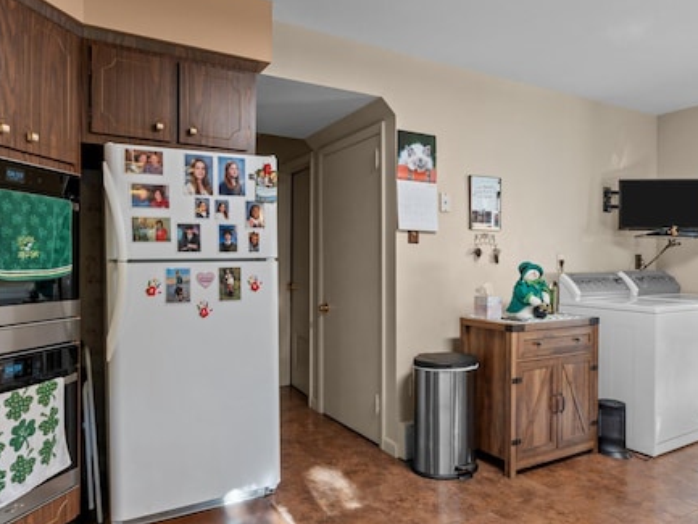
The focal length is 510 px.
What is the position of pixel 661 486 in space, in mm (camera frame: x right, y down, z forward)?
(1612, 1155, 2720)

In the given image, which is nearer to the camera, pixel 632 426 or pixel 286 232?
pixel 632 426

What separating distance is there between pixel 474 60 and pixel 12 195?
2.64 m

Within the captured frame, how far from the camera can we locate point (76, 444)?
2.11 meters

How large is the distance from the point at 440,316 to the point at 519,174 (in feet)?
3.89

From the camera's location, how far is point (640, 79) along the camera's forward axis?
356cm

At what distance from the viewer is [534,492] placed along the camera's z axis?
2.63m

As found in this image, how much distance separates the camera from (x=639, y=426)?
3.17 m

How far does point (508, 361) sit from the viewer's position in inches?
110

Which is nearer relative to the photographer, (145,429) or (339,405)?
(145,429)

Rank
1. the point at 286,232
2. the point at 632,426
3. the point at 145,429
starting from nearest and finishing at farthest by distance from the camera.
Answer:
1. the point at 145,429
2. the point at 632,426
3. the point at 286,232

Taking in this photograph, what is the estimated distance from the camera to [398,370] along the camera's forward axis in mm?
3081

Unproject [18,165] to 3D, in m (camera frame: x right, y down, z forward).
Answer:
(-1.22, -0.36, 1.83)

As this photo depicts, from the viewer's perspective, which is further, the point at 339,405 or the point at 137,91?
the point at 339,405

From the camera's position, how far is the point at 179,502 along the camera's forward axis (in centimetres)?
221

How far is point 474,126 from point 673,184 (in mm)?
1723

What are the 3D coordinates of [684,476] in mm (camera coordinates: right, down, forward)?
(1804, 1154, 2842)

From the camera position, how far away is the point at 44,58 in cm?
192

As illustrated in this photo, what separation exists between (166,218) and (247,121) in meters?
0.67

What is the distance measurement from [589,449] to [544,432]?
0.43m

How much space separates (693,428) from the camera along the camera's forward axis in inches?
131

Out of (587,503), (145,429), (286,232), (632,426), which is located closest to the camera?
(145,429)

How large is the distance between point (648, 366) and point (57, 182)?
3280 millimetres
